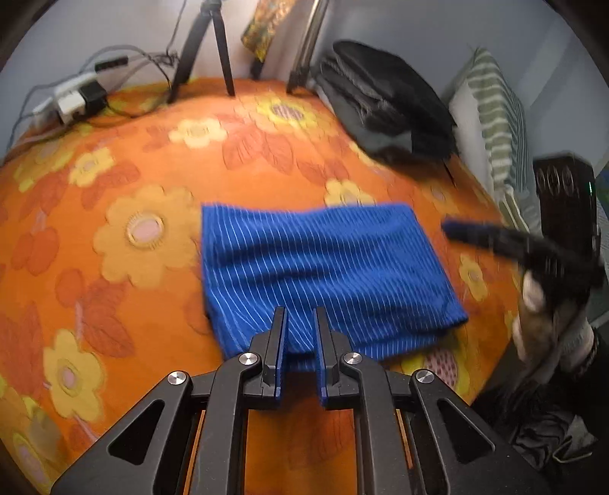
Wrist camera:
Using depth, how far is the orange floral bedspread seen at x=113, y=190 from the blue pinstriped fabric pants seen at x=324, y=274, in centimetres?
22
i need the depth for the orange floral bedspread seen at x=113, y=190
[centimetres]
17
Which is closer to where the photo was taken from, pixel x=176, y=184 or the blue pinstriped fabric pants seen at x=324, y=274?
blue pinstriped fabric pants seen at x=324, y=274
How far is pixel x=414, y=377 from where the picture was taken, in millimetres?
65
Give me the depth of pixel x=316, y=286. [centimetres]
16
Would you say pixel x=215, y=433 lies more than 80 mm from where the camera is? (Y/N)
N.
